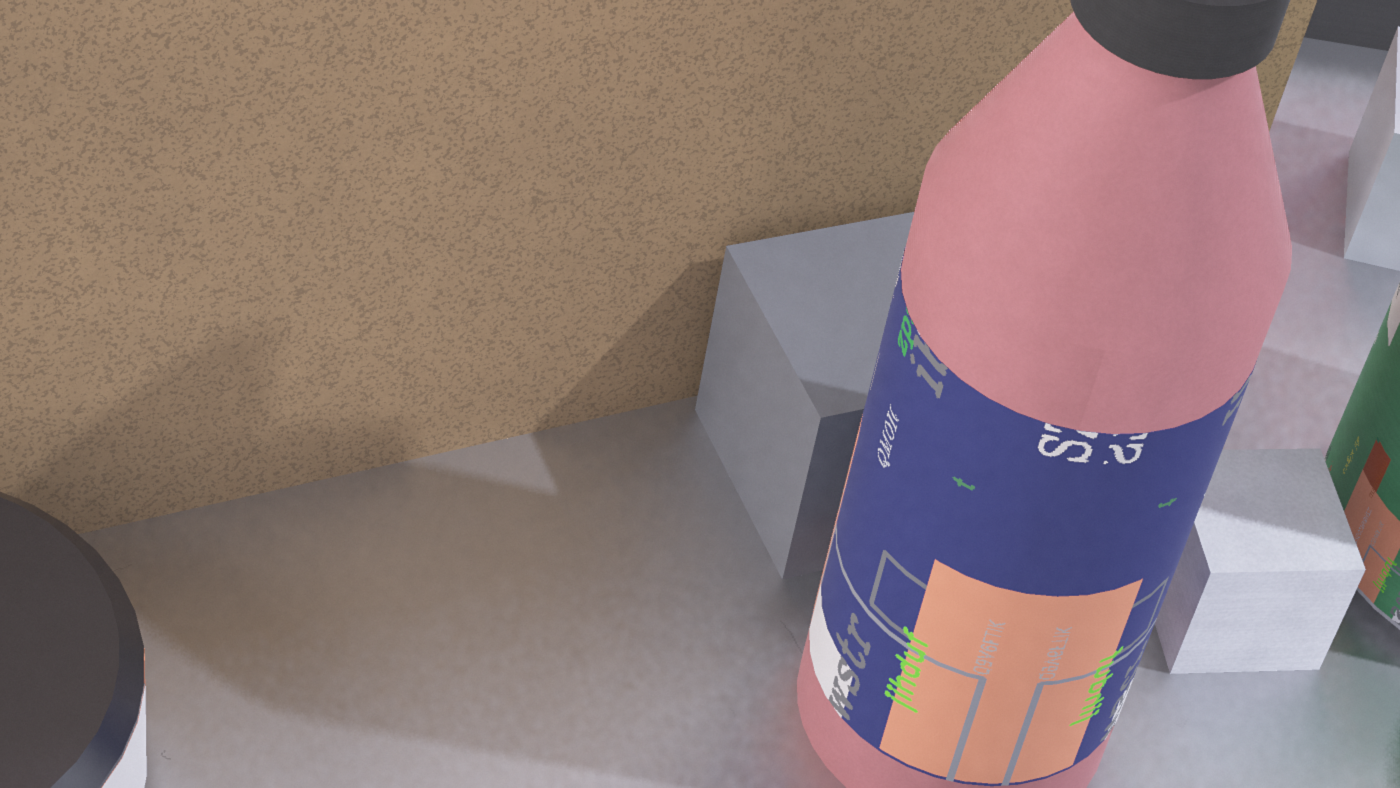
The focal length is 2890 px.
**What's the distance to the cube at (1261, 568) from the camera position? No need to be exact.**
519 mm

**Can you tell me whether pixel (1341, 783) or pixel (1276, 238) is closer to the camera?**
pixel (1276, 238)

**Which of pixel (1306, 489) and pixel (958, 287) is at the greater distance from the camera?**
pixel (1306, 489)

**Distance from the cube at (1261, 568) to pixel (184, 717)? No need to be exact.**
193 mm

**From pixel (958, 287), how far is pixel (1055, 579)? No need to be exact.**
57 mm

**What's the z-distance of pixel (107, 556) from the camera? No need to be exact.**
524 mm

